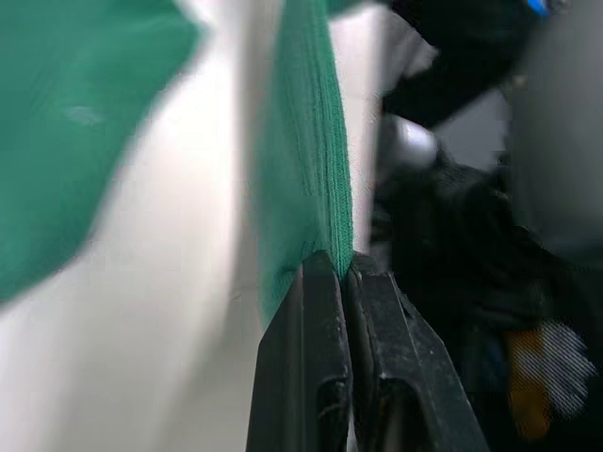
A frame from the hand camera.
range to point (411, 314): 2.7 inches
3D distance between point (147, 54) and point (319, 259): 6.3 inches
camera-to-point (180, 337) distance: 5.8 inches
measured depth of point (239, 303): 6.3 inches
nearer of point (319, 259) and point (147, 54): Point (319, 259)
